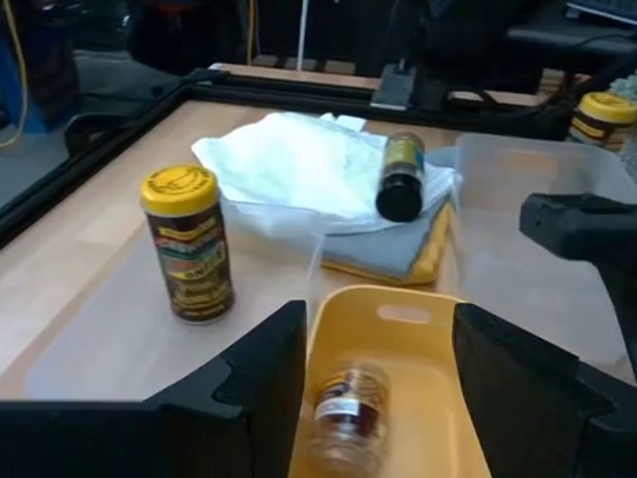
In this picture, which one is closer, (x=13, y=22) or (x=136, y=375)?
(x=136, y=375)

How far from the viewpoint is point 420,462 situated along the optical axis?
0.832ft

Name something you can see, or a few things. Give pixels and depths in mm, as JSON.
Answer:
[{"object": "yellow plastic tray", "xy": [401, 346], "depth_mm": 305}]

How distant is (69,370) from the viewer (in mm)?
304

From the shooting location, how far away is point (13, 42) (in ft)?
7.422

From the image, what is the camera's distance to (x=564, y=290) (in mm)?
368

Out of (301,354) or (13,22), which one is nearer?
(301,354)

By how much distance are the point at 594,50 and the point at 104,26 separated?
3148mm

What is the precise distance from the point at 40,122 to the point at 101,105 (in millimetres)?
356

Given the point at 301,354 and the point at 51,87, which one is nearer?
the point at 301,354

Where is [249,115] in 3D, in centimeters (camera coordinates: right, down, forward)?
(-9.9, -17.8, 65.2)

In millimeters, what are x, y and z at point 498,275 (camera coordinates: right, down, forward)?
(156, 32, 383)

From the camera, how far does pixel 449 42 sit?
56.2 cm

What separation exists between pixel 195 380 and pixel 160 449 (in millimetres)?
30

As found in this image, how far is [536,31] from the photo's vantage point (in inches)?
32.89

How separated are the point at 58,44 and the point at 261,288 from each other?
2.869 meters

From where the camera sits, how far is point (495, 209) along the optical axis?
0.463 m

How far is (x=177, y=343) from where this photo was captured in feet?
1.061
